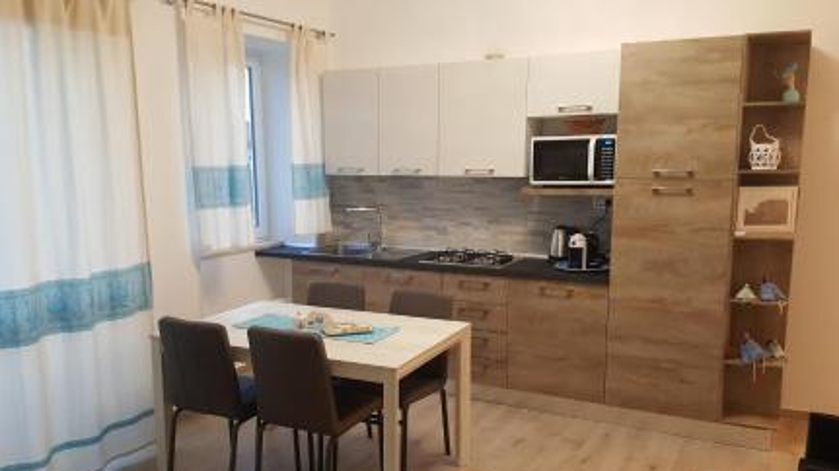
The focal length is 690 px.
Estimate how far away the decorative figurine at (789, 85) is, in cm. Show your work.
Opposite edges: (789, 63), (793, 103)
Physical span ≈ 20.8 cm
Apparent span = sqrt((793 - 789)^2 + (103 - 63)^2) = 40 px
Depth = focal length * physical span / apparent span = 690 * 20.8 / 40 = 358.8 cm
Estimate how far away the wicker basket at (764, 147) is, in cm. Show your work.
Opposite edges: (763, 124), (763, 170)
Physical span ≈ 23.7 cm
Apparent span = 170 - 124 = 46 px
Depth = focal length * physical span / apparent span = 690 * 23.7 / 46 = 355.5 cm
